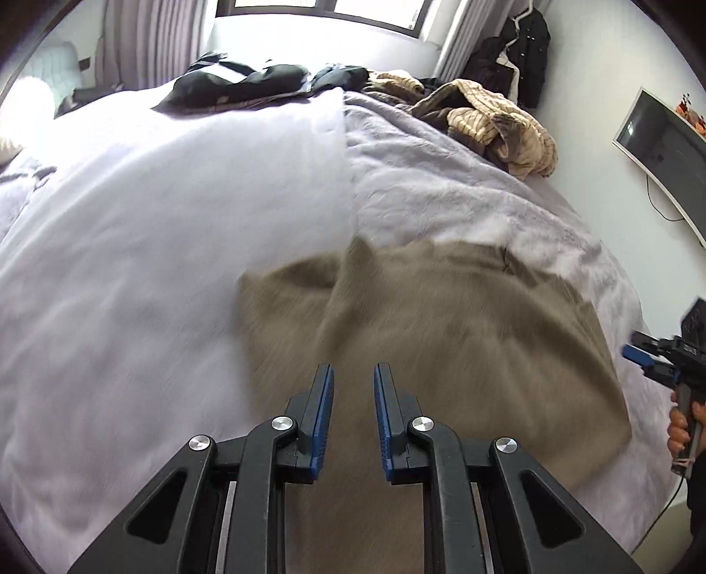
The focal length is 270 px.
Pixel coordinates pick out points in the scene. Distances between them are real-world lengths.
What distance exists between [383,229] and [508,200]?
271 millimetres

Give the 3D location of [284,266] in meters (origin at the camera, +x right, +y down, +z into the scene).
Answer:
(-0.062, -0.031, 0.232)

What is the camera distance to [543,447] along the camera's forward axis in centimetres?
17.7

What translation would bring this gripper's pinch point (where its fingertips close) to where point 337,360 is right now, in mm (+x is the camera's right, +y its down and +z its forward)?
(-12, 5, 51)

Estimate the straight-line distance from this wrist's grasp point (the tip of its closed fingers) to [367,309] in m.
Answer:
0.088

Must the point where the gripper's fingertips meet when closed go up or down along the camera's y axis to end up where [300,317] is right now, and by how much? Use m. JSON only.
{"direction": "up", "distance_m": 0.023}

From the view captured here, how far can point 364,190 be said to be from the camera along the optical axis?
0.329 meters

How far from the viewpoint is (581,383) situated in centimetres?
22.9

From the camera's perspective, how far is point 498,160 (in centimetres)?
54.8

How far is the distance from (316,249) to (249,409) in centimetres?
15.8

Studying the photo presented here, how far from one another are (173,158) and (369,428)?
37.5 cm

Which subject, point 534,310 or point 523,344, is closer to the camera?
point 523,344

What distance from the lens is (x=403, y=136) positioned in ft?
1.499

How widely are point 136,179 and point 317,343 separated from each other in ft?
0.969

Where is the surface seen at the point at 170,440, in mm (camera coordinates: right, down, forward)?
(-117, 87, 126)

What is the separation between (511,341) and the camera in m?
0.235

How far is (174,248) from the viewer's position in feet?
0.664

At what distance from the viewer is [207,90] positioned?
38.0cm

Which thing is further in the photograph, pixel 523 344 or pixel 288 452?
pixel 523 344

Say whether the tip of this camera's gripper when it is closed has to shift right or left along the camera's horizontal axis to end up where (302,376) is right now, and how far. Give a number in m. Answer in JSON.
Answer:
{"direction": "left", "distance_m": 0.034}

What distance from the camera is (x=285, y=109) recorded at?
44.6 centimetres

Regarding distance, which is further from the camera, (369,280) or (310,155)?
(310,155)

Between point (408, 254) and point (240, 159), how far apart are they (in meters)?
0.248

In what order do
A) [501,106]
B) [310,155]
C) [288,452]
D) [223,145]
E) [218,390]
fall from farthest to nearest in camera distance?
[501,106] → [310,155] → [223,145] → [218,390] → [288,452]

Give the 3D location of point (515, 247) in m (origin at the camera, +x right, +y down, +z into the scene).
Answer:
(0.231, -0.079, 0.340)

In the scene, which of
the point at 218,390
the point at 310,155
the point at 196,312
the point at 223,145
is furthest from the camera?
the point at 310,155

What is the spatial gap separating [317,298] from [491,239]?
0.819 feet
